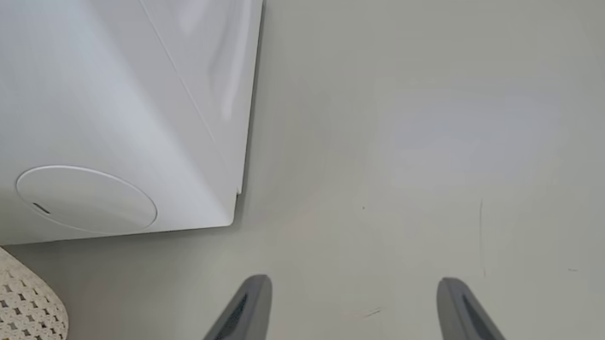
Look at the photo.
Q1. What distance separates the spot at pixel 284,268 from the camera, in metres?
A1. Looks like 0.376 metres.

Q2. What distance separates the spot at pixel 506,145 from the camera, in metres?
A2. Looks like 0.401 metres.

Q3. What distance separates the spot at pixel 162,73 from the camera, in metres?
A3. Looks like 0.288 metres.

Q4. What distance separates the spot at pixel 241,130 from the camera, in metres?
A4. Looks like 0.434 metres.

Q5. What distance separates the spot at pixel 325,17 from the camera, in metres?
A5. Looks like 0.567 metres.

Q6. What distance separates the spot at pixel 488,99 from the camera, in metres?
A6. Looks like 0.438 metres.

